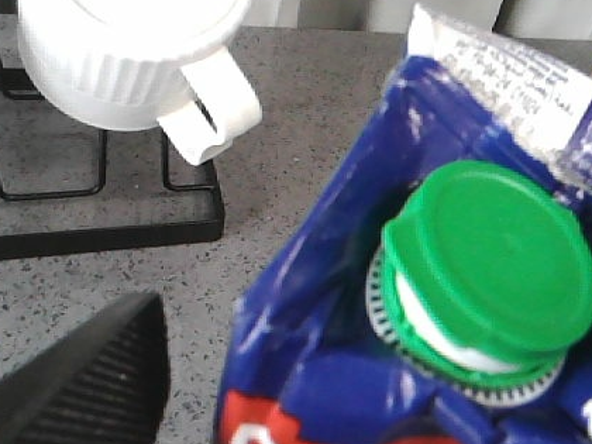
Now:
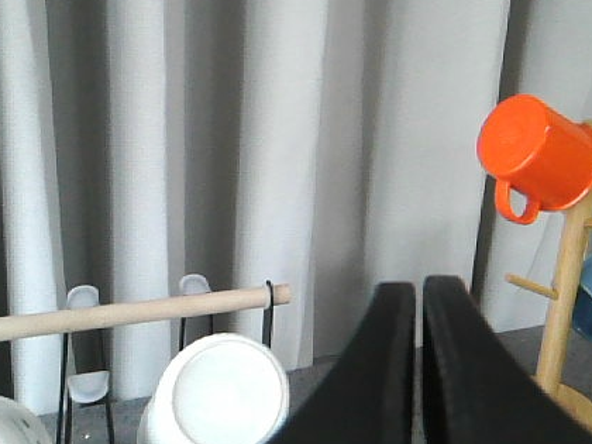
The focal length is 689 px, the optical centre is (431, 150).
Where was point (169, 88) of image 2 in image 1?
out of view
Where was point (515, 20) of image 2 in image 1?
out of view
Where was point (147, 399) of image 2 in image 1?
hidden
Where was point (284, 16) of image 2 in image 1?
out of view
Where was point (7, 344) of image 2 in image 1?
out of view
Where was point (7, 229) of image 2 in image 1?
out of view
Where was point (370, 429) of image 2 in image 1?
on the gripper
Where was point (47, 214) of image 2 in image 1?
out of view
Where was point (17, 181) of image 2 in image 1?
out of view
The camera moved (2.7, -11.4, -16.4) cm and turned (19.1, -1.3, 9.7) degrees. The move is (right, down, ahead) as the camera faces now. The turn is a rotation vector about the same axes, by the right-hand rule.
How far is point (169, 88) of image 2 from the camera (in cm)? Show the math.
In image 1: out of view, so can't triangulate
Depth ≈ 53.3 cm
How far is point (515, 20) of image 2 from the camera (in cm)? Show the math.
In image 1: out of view, so can't triangulate
Depth ≈ 67.1 cm
